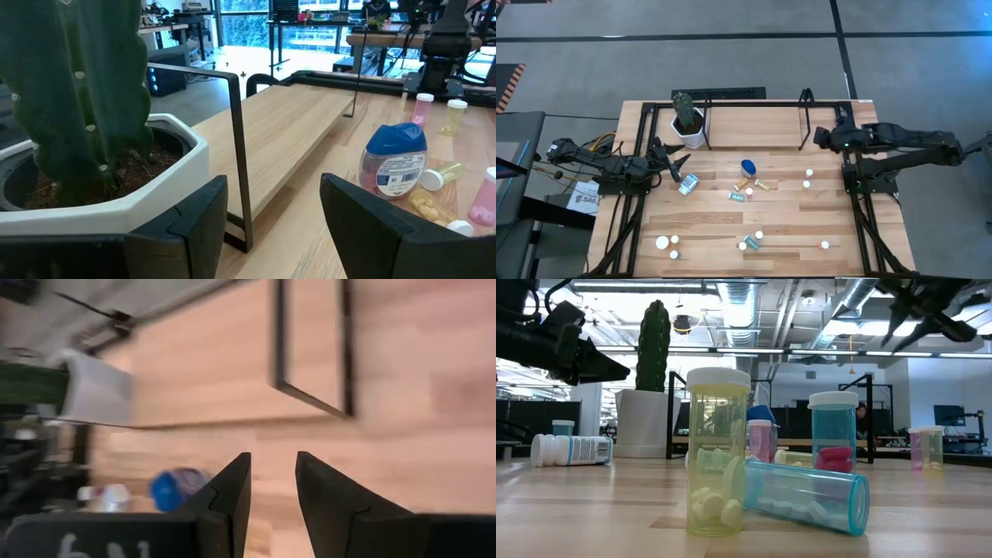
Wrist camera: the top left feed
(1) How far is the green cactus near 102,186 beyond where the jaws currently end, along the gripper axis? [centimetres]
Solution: The green cactus near 102,186: 4.0 centimetres.
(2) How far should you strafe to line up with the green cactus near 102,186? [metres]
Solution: About 0.103 metres to the left.
